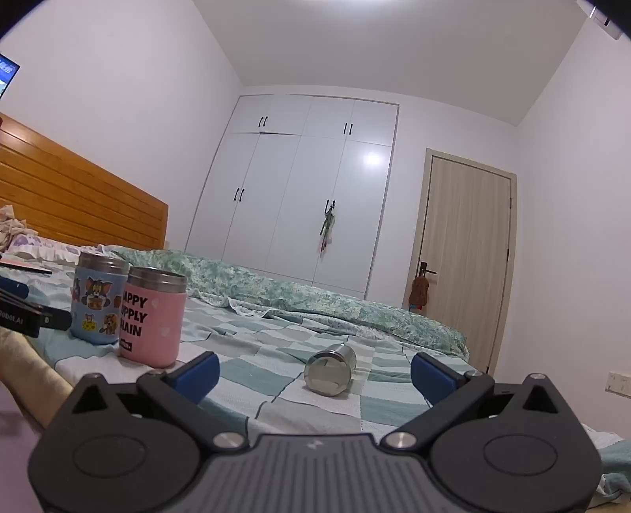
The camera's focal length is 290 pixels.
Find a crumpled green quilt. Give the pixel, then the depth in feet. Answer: (315, 304), 3.8 ft
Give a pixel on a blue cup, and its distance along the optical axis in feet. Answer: (99, 301), 1.0 ft
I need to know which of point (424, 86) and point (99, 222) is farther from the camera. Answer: point (424, 86)
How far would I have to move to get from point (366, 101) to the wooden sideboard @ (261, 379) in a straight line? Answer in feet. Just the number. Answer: wooden sideboard not visible
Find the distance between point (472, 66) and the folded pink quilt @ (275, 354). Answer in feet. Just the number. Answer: folded pink quilt not visible
